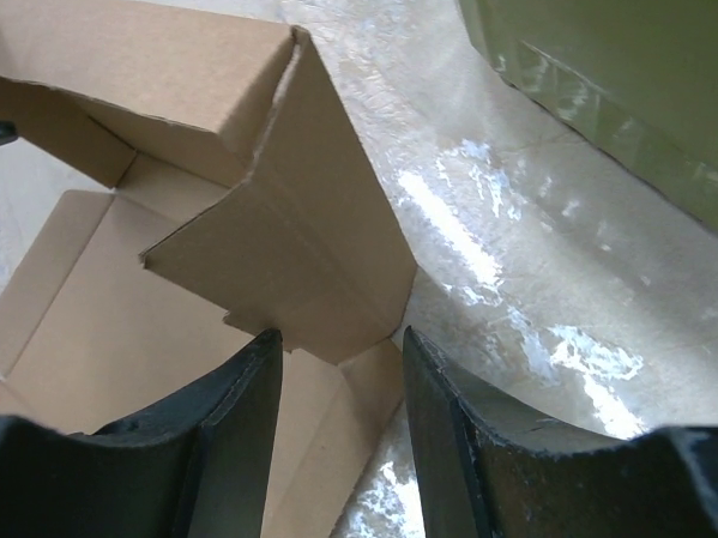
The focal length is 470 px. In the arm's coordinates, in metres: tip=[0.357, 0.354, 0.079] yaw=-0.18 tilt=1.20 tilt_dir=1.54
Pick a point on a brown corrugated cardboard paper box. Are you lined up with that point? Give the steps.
Brown corrugated cardboard paper box: pixel (212, 125)
Spot straight below the gripper: (393, 361)
Gap right in the picture: about 0.004 m
Gap up in the picture: about 0.029 m
Picture right, in the arm's axes = (cos(yaw), sin(yaw)) = (cos(-0.18), sin(-0.18)) = (0.984, -0.179)
Picture up, in the arm's axes = (-sin(yaw), cos(yaw)) = (0.179, 0.984)
Move = gap right * picture right + gap up * picture up = 0.004 * (0.984, -0.179) + 0.029 * (0.179, 0.984) = (0.009, 0.028) m
New position = tip + move = (0.357, 0.354) + (0.009, 0.028) = (0.366, 0.382) m
Length of the move = sqrt(0.009^2 + 0.028^2) = 0.029 m
Lined up (within 0.02 m)? 0.029 >= 0.02, so no
